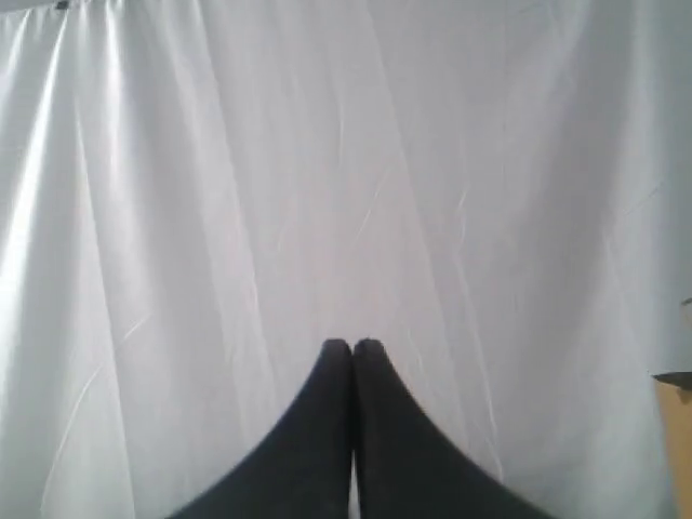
which direction should the robot hand go, and how much, to face the brown paper bag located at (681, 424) straight on
Report lengths in cm. Format: JSON Use signs: + is right and up. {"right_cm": 27.4, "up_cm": -22.6}
The brown paper bag: still ahead of the fingertips after they advance 60 centimetres in the direction they face? Format: JSON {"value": false}
